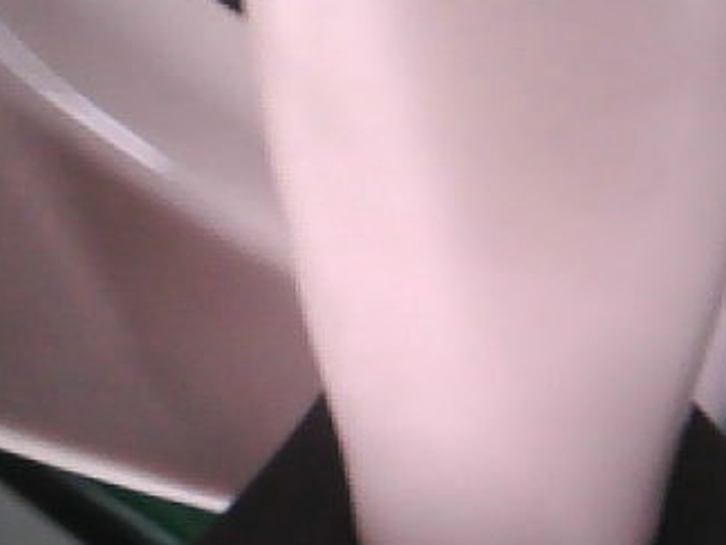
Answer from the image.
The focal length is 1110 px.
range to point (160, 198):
6.8 in.
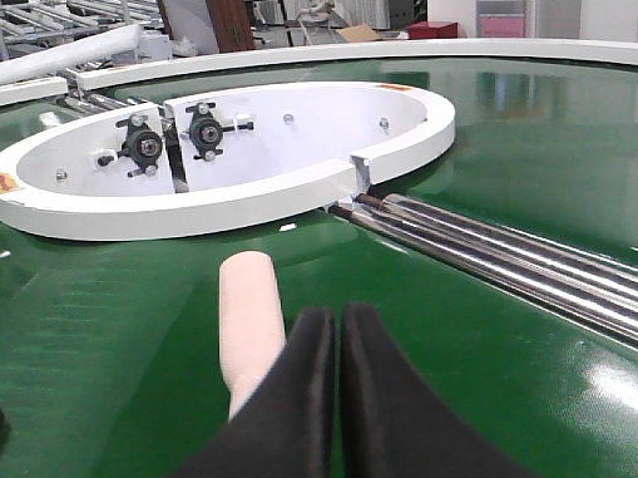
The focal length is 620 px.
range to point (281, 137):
45.1 in.
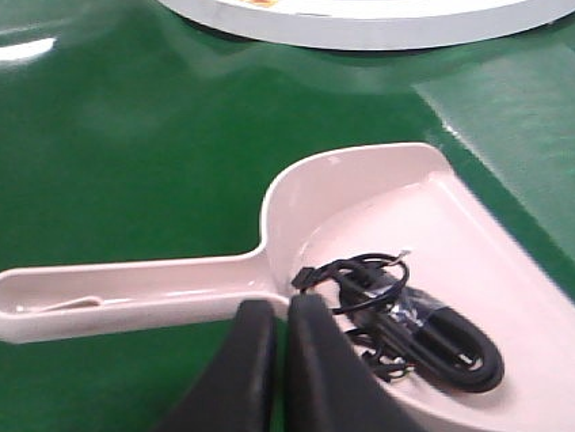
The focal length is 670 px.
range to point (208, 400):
3.3 in.
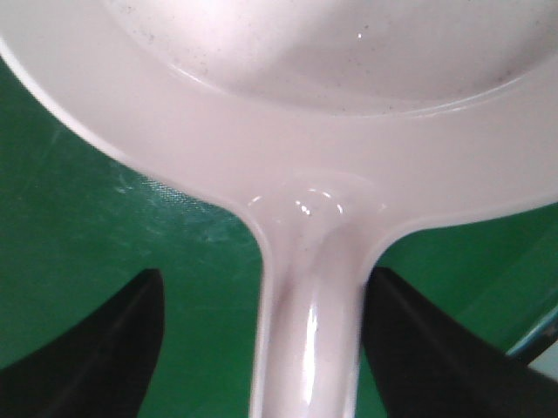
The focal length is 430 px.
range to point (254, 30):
6.2 in.
